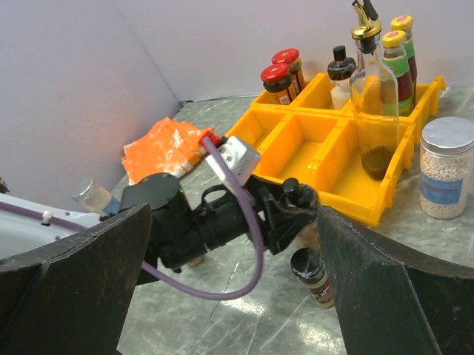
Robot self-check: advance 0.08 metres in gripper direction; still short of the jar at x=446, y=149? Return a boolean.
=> true
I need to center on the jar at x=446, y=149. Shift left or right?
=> right
